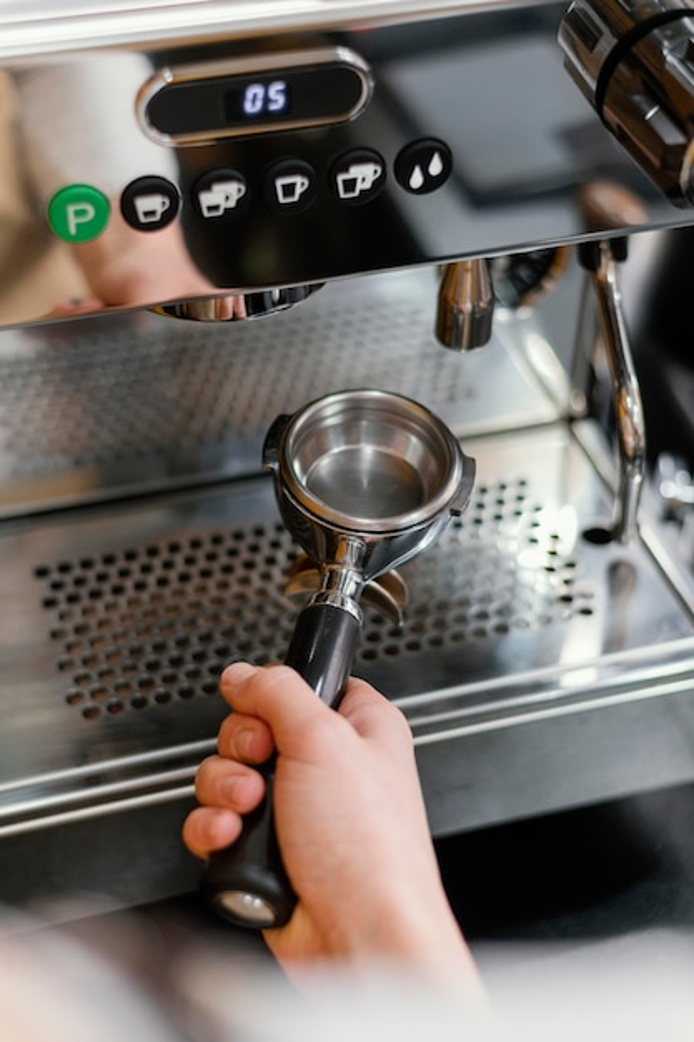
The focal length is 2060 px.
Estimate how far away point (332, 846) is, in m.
0.785
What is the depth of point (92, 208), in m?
0.783
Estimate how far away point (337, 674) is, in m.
0.844
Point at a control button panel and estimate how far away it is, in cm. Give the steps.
Pixel: (237, 192)
Edge pixels: (47, 215), (450, 162)
Apparent size = √((450 − 47)² + (215 − 162)²) = 406 px
Physical size ≈ 15.7 cm
Depth = focal length × physical size ÷ apparent size = 2060 × 15.7 ÷ 406 = 79.7 cm
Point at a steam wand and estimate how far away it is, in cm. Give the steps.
Pixel: (618, 343)
Edge pixels: (598, 183), (631, 536)
Apparent size = √((631 − 598)² + (536 − 183)²) = 355 px
Physical size ≈ 16.8 cm
Depth = focal length × physical size ÷ apparent size = 2060 × 16.8 ÷ 355 = 97.5 cm
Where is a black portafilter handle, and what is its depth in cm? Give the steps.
Pixel: (258, 849)
Edge pixels: (235, 922), (335, 606)
Apparent size = √((335 − 235)² + (922 − 606)²) = 331 px
Physical size ≈ 12.8 cm
Depth = focal length × physical size ÷ apparent size = 2060 × 12.8 ÷ 331 = 79.7 cm
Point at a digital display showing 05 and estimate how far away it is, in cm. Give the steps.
Pixel: (255, 95)
Edge pixels: (142, 110), (370, 80)
Apparent size = √((370 − 142)² + (110 − 80)²) = 230 px
Physical size ≈ 8.6 cm
Depth = focal length × physical size ÷ apparent size = 2060 × 8.6 ÷ 230 = 77.0 cm
